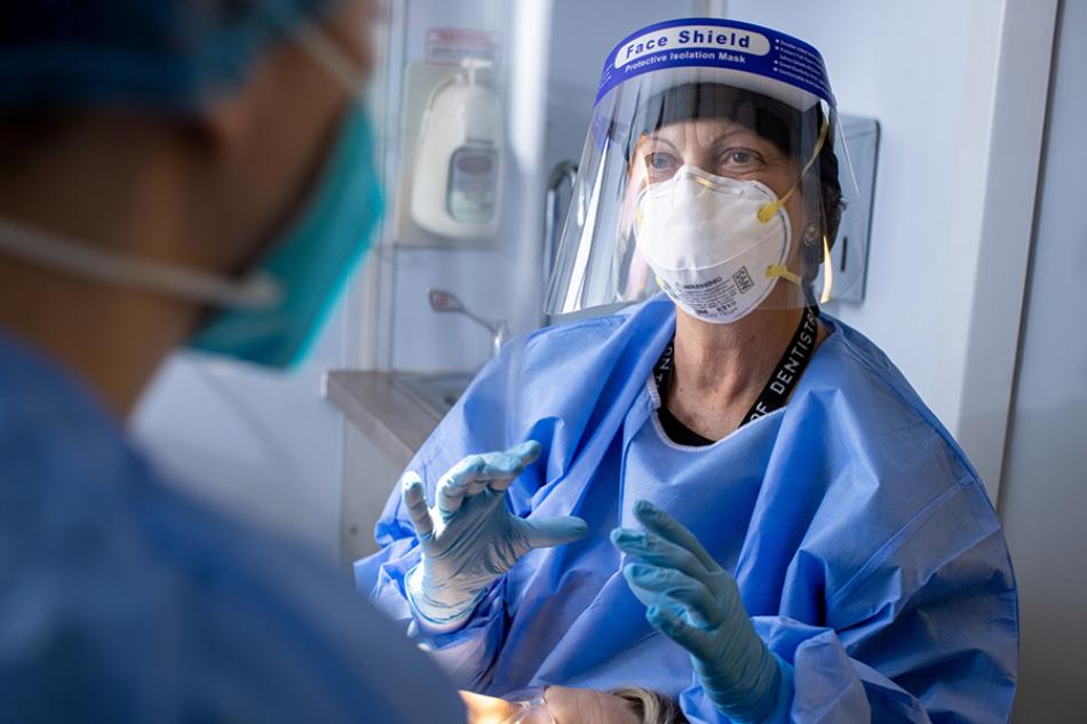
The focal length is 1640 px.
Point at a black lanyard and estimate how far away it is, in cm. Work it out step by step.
Position in the image: (776, 379)
Edges: (657, 389), (810, 358)
Apparent size = √((810 − 657)² + (389 − 358)²) = 156 px
Real size ≈ 15.9 cm
Depth = focal length × real size ÷ apparent size = 1640 × 15.9 ÷ 156 = 167.2 cm
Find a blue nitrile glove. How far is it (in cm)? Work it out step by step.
Position in the image: (700, 612)
Edges: (634, 504), (767, 715)
Apparent size = √((767 − 634)² + (715 − 504)²) = 249 px
Real size ≈ 21.2 cm
Depth = focal length × real size ÷ apparent size = 1640 × 21.2 ÷ 249 = 139.6 cm
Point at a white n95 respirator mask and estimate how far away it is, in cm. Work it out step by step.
Position in the image: (713, 241)
Edges: (643, 189), (772, 288)
Apparent size = √((772 − 643)² + (288 − 189)²) = 163 px
Real size ≈ 16.2 cm
Depth = focal length × real size ÷ apparent size = 1640 × 16.2 ÷ 163 = 163.0 cm
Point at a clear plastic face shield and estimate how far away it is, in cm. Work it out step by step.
Position in the image: (708, 176)
Edges: (631, 302), (788, 37)
Apparent size = √((788 − 631)² + (302 − 37)²) = 308 px
Real size ≈ 30.9 cm
Depth = focal length × real size ÷ apparent size = 1640 × 30.9 ÷ 308 = 164.5 cm
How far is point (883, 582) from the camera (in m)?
1.49
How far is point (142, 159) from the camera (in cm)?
87.9
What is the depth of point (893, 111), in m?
2.20
